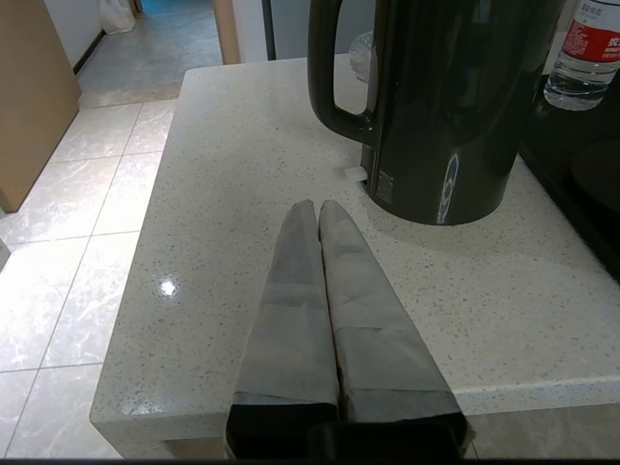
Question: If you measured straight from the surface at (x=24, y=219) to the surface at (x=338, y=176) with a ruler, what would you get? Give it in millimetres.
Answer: ~1942 mm

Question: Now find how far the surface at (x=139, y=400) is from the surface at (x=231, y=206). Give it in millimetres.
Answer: ~221 mm

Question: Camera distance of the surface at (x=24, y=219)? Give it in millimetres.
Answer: ~1899 mm

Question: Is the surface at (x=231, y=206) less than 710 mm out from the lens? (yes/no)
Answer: yes

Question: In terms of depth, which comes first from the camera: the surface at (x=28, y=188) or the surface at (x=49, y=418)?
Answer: the surface at (x=49, y=418)

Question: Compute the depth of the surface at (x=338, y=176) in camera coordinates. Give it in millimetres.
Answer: ~493 mm

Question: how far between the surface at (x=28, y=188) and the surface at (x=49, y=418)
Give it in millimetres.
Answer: ~1340 mm

